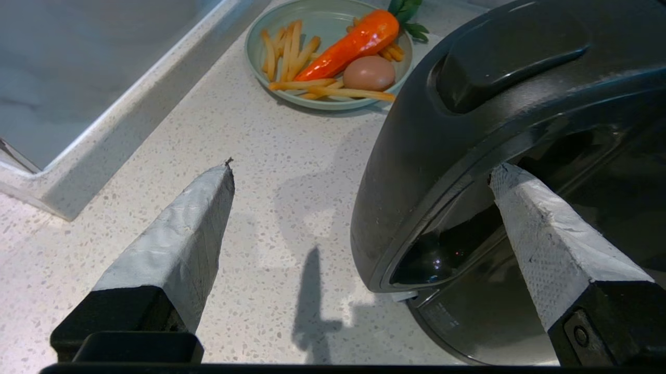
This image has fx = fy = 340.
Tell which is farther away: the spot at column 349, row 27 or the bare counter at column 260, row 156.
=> The spot at column 349, row 27
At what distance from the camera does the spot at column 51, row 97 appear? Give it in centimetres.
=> 26.4 cm
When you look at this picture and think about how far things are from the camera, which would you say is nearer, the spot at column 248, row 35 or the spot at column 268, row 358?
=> The spot at column 268, row 358
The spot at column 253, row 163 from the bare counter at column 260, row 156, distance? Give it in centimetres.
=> 1.2 cm
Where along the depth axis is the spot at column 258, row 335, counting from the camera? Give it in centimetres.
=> 25.7 cm
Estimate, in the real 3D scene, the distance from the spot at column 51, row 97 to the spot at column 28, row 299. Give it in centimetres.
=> 16.0 cm
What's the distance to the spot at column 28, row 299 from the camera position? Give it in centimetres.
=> 26.1 cm
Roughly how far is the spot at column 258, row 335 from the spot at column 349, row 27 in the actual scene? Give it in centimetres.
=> 39.0 cm
